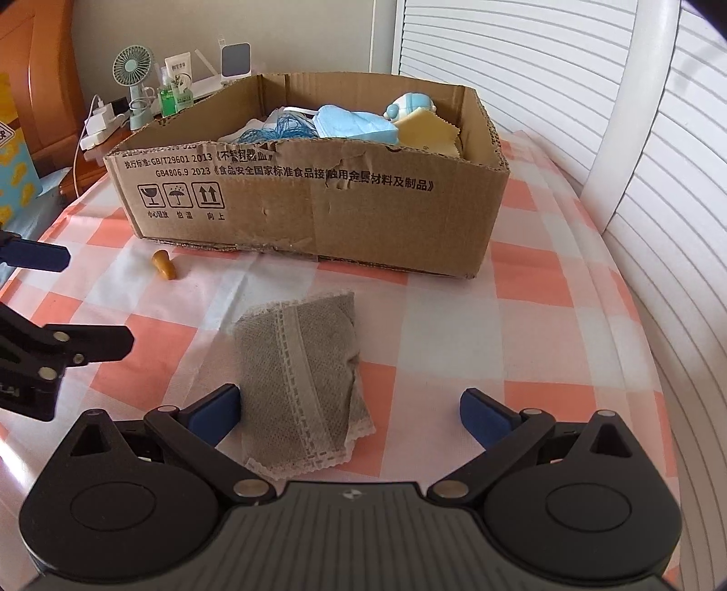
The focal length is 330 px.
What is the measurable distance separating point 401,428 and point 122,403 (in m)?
0.143

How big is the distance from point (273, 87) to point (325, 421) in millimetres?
382

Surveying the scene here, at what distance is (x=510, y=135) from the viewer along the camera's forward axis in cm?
38.7

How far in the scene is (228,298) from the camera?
7.48 inches

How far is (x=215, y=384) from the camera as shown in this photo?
0.507ft

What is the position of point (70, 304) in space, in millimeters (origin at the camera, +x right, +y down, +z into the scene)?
(-209, -5, 188)

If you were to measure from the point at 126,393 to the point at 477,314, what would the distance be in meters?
0.199

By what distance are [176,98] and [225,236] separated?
0.571 meters

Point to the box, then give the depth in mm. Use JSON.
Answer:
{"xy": [318, 205], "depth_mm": 175}

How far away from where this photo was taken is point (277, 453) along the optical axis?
0.415ft

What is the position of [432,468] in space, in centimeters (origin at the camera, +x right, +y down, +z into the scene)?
(3.4, 6.6, 13.0)

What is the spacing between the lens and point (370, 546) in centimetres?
4.4

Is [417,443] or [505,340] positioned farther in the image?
[505,340]

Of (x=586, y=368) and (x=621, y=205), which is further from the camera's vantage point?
(x=621, y=205)

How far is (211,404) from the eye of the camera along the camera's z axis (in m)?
0.107

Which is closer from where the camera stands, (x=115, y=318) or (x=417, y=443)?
(x=417, y=443)

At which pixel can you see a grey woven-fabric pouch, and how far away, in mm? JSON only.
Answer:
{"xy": [300, 378], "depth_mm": 139}

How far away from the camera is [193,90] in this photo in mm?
645

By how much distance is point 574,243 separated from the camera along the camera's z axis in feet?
0.760

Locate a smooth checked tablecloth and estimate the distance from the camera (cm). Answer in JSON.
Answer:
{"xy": [536, 291], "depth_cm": 19.5}
